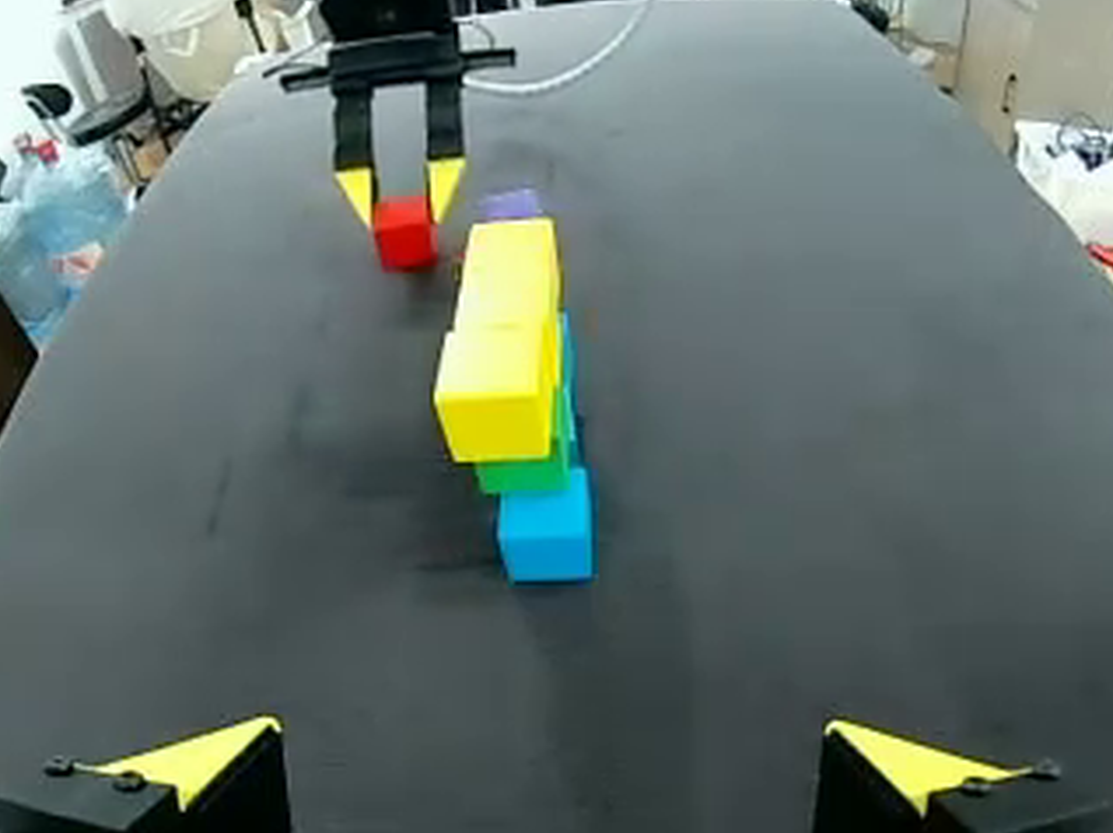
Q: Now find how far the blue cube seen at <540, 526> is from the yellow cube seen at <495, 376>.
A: 61 millimeters
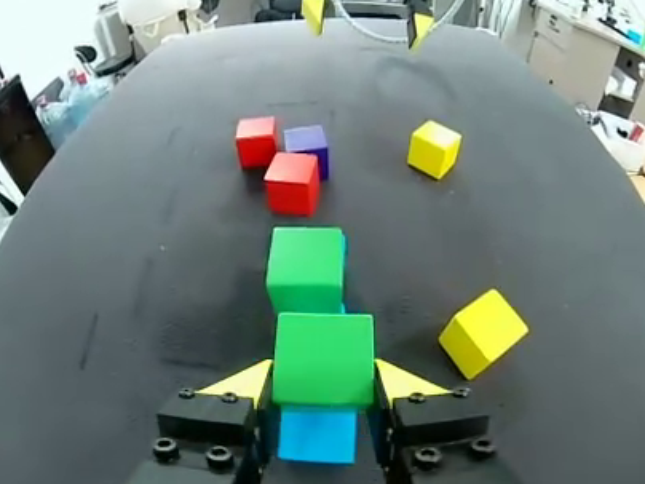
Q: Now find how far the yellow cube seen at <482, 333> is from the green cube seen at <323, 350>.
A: 87 millimeters
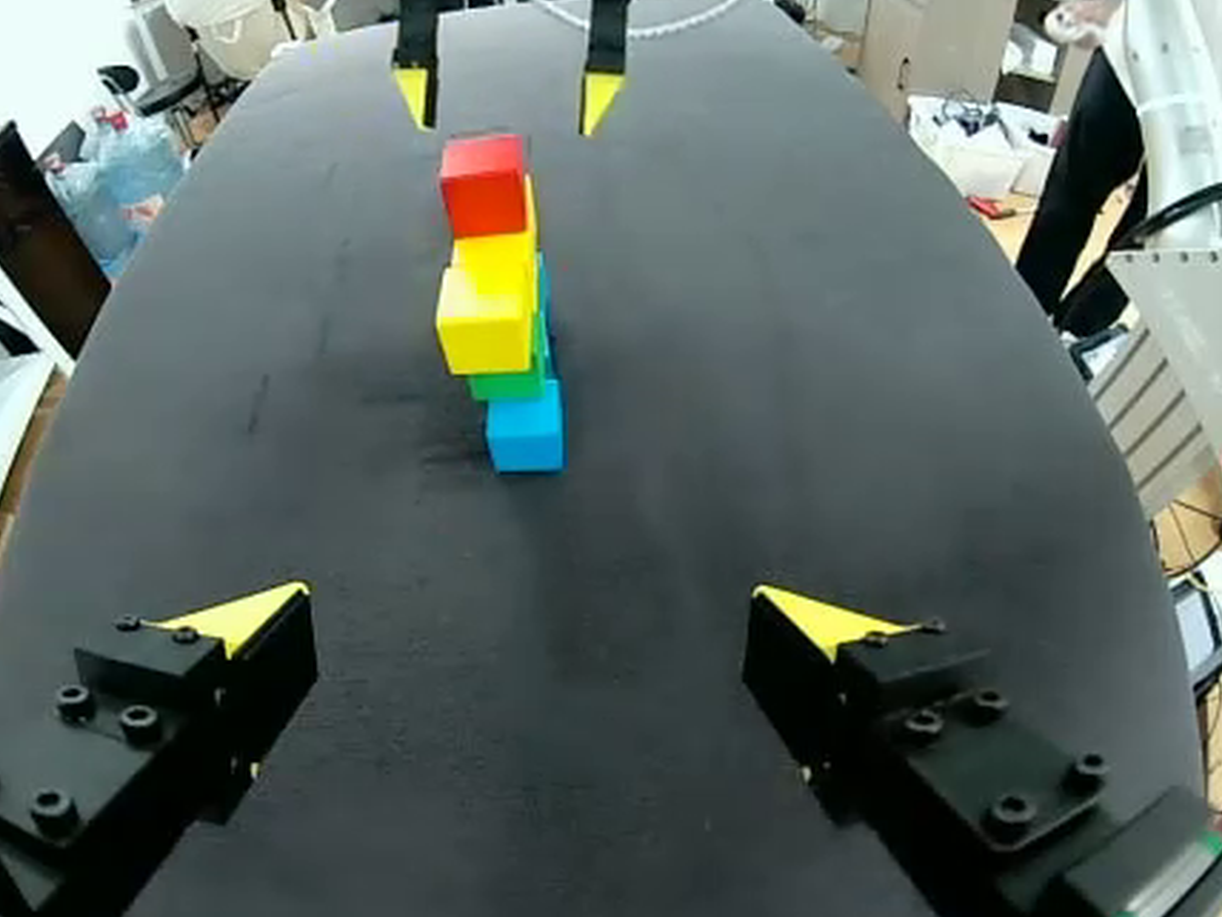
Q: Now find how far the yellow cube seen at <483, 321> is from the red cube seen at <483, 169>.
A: 58 millimeters
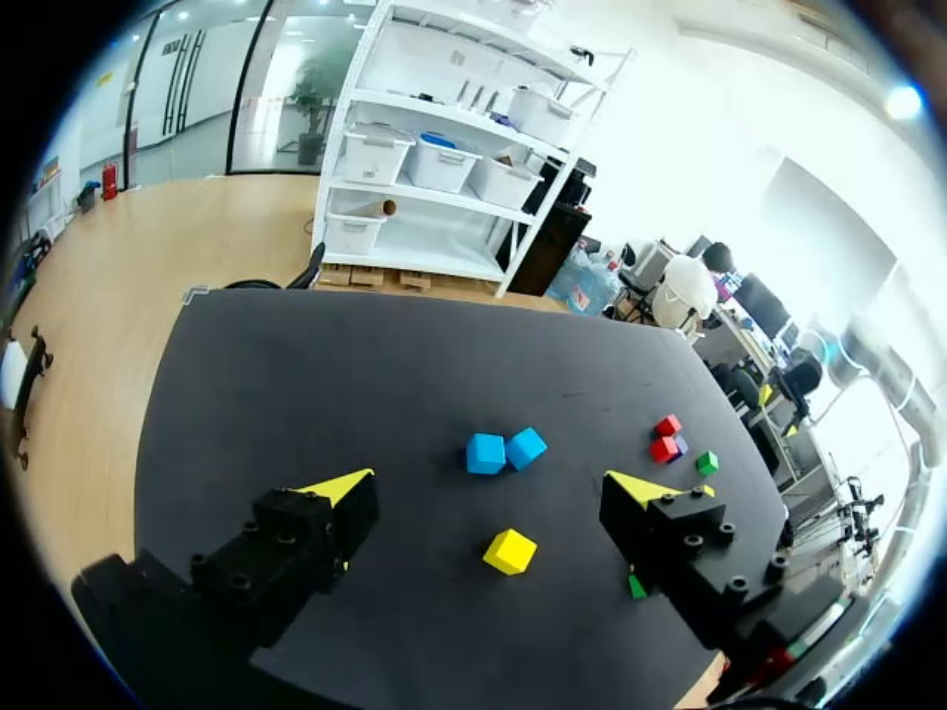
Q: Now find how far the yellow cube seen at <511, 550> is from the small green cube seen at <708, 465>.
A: 419 millimeters
